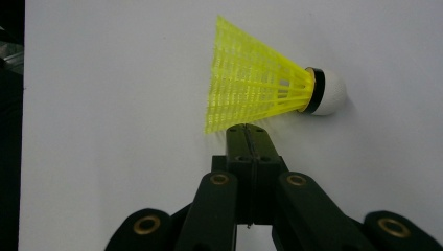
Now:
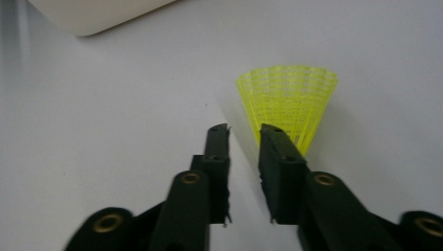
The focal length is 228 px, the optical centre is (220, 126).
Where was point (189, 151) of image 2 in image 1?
[290, 15]
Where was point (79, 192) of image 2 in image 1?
[178, 51]
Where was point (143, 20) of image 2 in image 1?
out of view
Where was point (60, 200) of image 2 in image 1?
[158, 57]
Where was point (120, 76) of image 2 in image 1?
out of view
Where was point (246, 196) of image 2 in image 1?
[354, 50]
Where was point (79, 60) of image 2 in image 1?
out of view
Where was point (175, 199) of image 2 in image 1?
on the gripper
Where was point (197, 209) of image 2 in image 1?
on the gripper
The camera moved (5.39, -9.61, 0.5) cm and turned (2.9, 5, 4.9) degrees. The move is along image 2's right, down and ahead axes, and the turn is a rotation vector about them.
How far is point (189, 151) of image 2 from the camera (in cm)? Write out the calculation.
Same point in image 1: (290, 15)
Lens distortion: small
With the camera's turn undone = (290, 15) rotated by (-2.9, -5, -4.9) degrees = (259, 27)
Parallax in y = 27 - 151 = -124 px
Pixels from centre = 27 - 126 = -99 px
Depth = (focal length × move down - pixels from centre × move ahead) / parallax = (228 × (-9.61) - (-99) × 0.5) / (-124) = (-2191.08 - (-49.5)) / (-124) = -2141.58 / (-124) = 17.3 cm
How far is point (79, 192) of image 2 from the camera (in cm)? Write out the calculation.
Same point in image 1: (178, 51)
Lens distortion: small
With the camera's turn undone = (178, 51) rotated by (-2.9, -5, -4.9) degrees = (152, 67)
Parallax in y = 67 - 192 = -125 px
Pixels from centre = 67 - 126 = -59 px
Depth = (focal length × move down - pixels from centre × move ahead) / parallax = (228 × (-9.61) - (-59) × 0.5) / (-125) = (-2191.08 - (-29.5)) / (-125) = -2161.58 / (-125) = 17.3 cm
